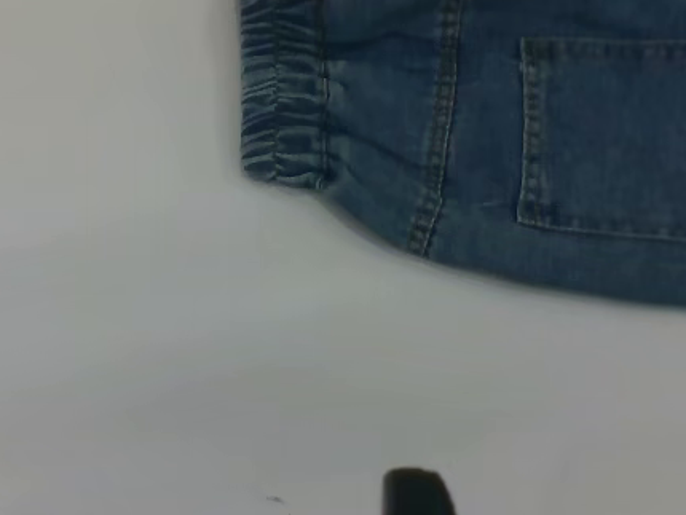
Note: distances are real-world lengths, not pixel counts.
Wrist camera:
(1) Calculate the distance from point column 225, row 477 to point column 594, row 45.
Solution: 10.1 inches
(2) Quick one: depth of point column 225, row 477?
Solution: 15.3 inches
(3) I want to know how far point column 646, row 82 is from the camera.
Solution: 18.0 inches
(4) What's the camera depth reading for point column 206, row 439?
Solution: 15.6 inches
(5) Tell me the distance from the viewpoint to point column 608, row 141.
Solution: 17.6 inches
